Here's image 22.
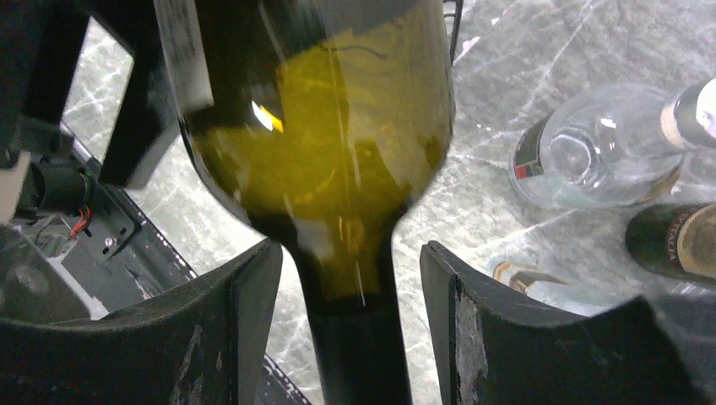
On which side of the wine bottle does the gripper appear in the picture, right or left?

Left

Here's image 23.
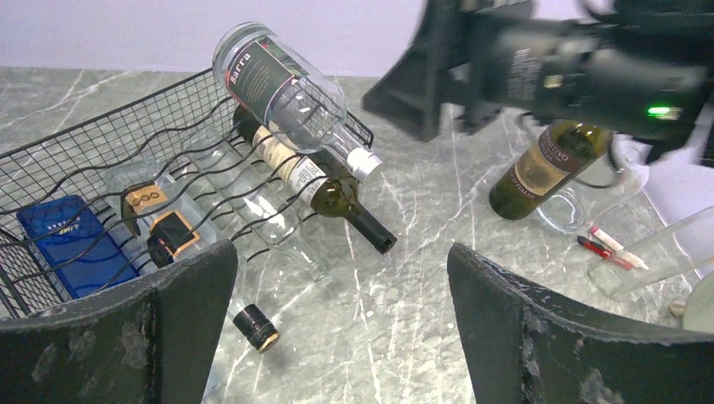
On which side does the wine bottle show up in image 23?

Right

